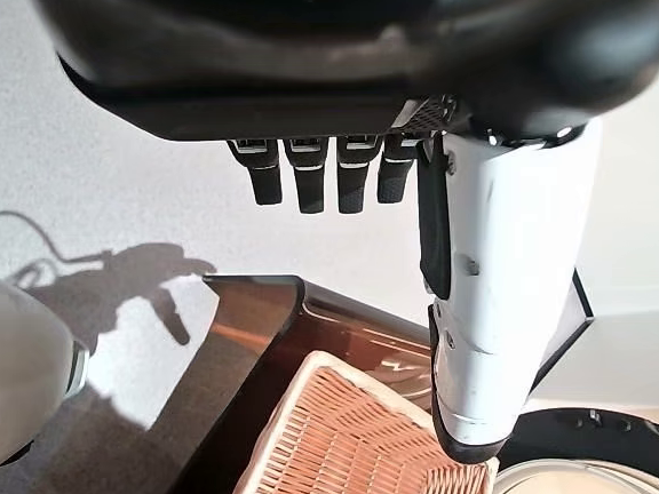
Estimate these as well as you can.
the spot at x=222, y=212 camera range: 64.8 cm
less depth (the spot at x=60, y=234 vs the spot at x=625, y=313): The spot at x=60, y=234
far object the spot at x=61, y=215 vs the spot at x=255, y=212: The spot at x=255, y=212
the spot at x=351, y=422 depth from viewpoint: 30.2 cm
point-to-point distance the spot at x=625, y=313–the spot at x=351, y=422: 143.9 cm
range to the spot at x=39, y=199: 50.0 cm
